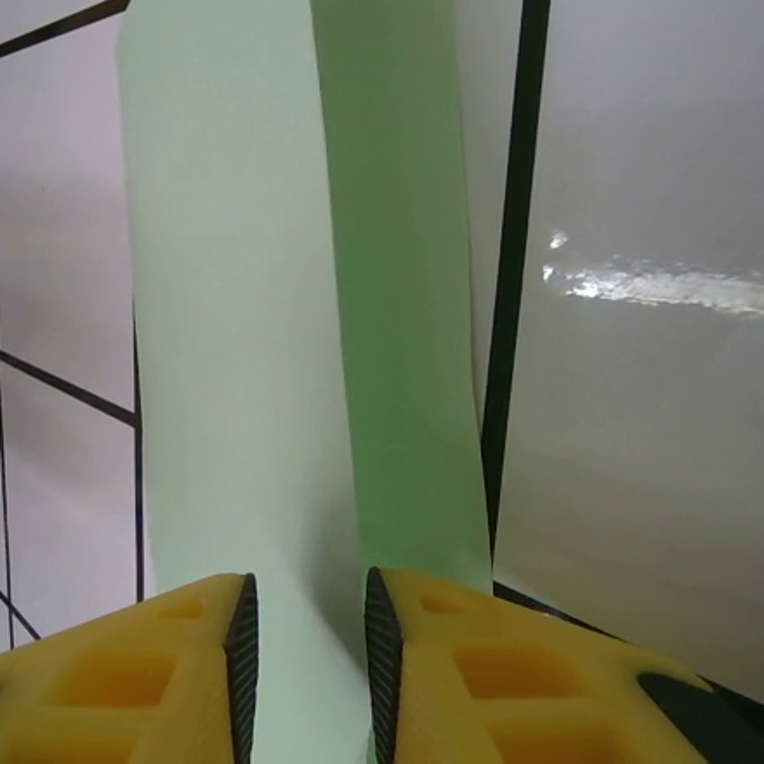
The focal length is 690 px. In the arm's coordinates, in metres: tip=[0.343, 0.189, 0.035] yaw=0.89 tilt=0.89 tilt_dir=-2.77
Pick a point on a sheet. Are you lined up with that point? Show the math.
Sheet: pixel (264, 278)
Spot straight below the gripper: (405, 568)
Gap right in the image ≈ -0.030 m
Gap up in the image ≈ 0.047 m
Image right, in the arm's axes = (cos(yaw), sin(yaw)) = (cos(0.89), sin(0.89)) = (0.629, 0.777)
Image up, in the arm's axes = (-sin(yaw), cos(yaw)) = (-0.777, 0.629)
Move = gap right × image right + gap up × image up = -0.030 × (0.629, 0.777) + 0.047 × (-0.777, 0.629) = (-0.055, 0.006) m
Goal = tip + move = (0.343, 0.189) + (-0.055, 0.006) = (0.288, 0.195) m
Distance to move = √((-0.055)² + 0.006²) = 0.055 m
Lined up (within 0.02 m)? 0.055 ≥ 0.02, so no
